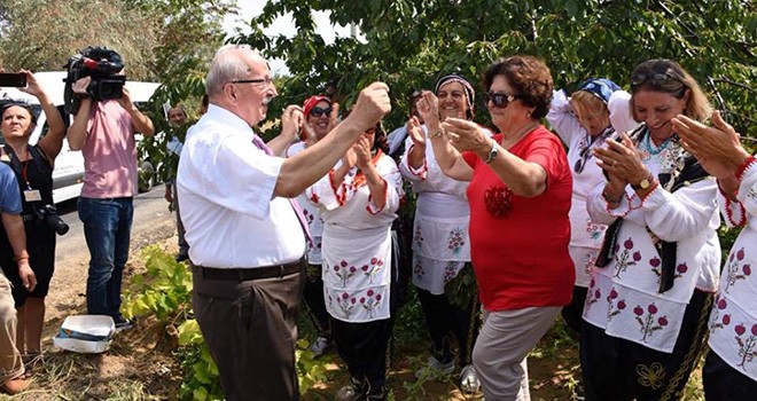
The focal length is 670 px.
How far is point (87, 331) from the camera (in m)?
3.732
